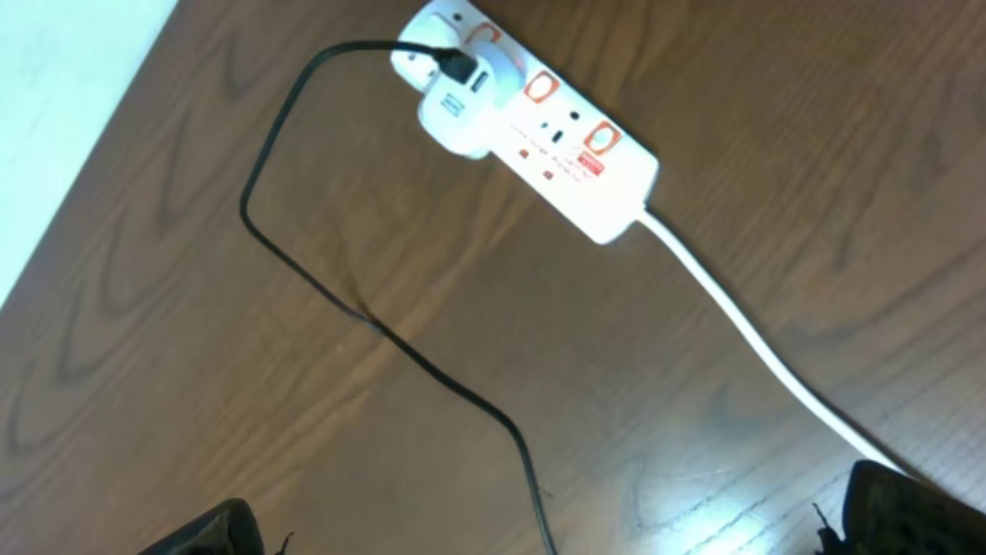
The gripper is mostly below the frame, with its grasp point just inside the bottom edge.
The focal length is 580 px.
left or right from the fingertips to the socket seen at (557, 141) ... Right.
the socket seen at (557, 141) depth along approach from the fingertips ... 321 millimeters.
